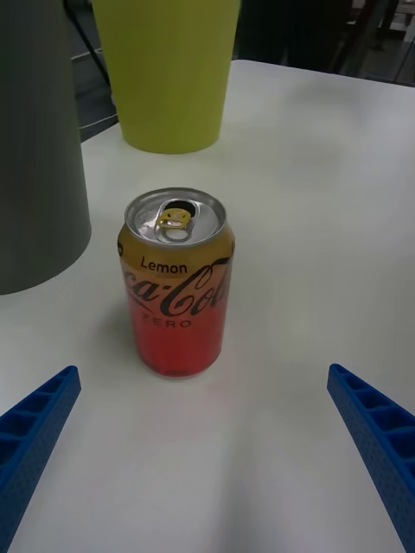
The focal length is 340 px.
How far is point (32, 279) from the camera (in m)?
0.305
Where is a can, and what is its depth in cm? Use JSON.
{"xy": [176, 283], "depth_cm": 17.6}
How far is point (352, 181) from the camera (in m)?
0.470
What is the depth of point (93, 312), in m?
0.292
